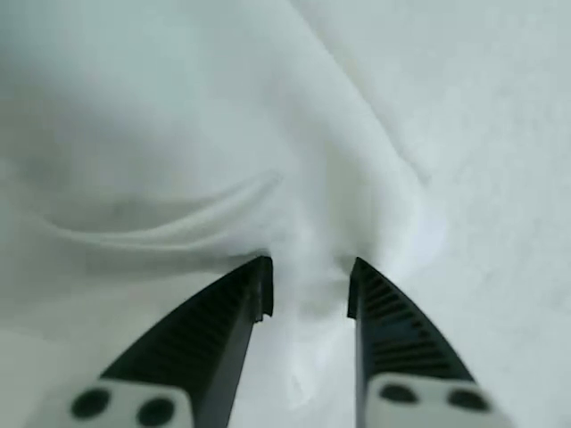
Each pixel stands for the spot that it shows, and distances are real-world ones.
distance between the spot at 554,106 and the spot at 28,217: 0.188 meters
the spot at 554,106 camera depth: 0.129 meters
real distance the spot at 97,234 to the spot at 154,265: 0.024 meters
the spot at 125,181 depth from viewpoint: 0.143 meters
